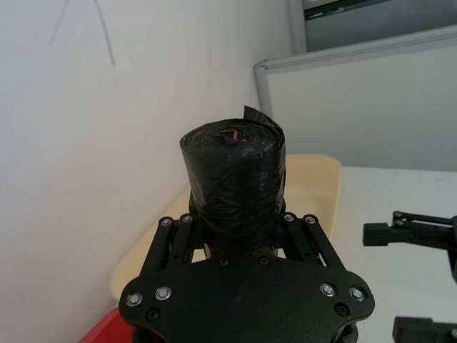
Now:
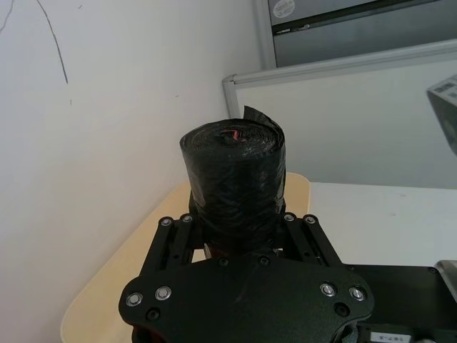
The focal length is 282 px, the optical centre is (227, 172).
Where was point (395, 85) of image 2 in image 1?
[434, 67]
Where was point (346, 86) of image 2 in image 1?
[380, 70]
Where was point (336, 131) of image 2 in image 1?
[368, 116]
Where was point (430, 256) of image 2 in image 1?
out of view
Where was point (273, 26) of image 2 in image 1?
[305, 11]
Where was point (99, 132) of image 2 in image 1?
[140, 113]
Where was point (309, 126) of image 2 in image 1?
[340, 111]
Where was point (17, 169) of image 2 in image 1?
[72, 144]
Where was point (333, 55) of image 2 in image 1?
[367, 39]
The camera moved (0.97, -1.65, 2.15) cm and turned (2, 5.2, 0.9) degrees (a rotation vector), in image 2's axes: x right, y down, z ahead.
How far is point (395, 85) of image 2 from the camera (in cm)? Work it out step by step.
In image 1: (434, 67)
Lens distortion: small
With the camera's turn undone = (434, 67) rotated by (-2, -5.2, -0.9) degrees = (393, 81)
Parallax in y = 81 - 85 = -4 px, too small to triangulate
Depth by eye ≈ 62.3 cm
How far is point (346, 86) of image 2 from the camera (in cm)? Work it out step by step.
In image 1: (380, 70)
Lens distortion: small
With the camera's turn undone = (380, 70) rotated by (-2, -5.2, -0.9) degrees = (345, 83)
Parallax in y = 83 - 86 = -3 px, too small to triangulate
Depth by eye ≈ 66.0 cm
